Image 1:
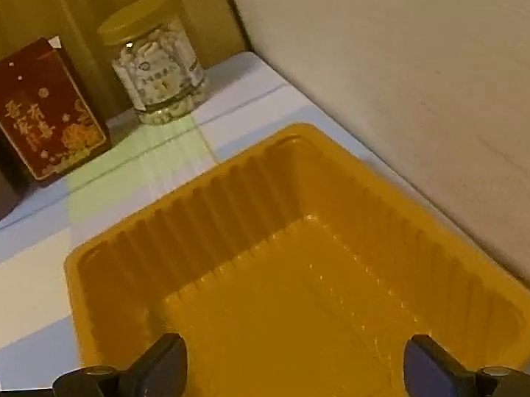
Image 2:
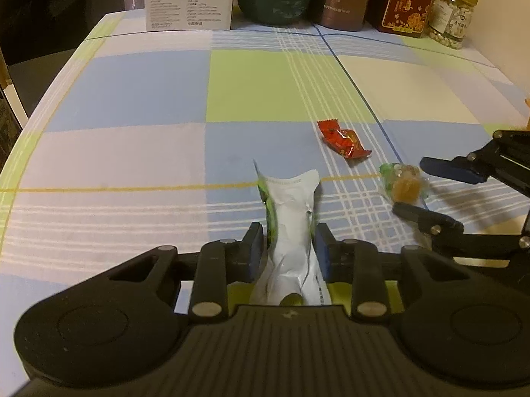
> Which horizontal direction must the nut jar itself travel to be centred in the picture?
left
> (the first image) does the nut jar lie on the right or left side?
left
